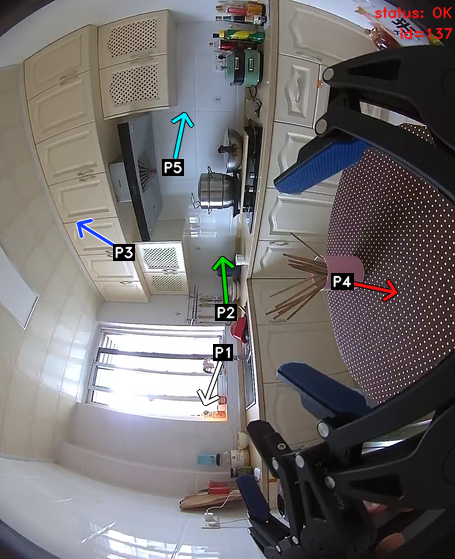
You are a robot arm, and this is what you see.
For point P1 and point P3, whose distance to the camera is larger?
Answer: Point P1, I'd say.
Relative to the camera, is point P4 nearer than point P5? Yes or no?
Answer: yes
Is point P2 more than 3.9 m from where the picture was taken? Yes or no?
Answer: no
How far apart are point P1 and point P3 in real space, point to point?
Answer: Around 1.98 m.
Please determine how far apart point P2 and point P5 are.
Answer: Around 1.64 m, point to point.
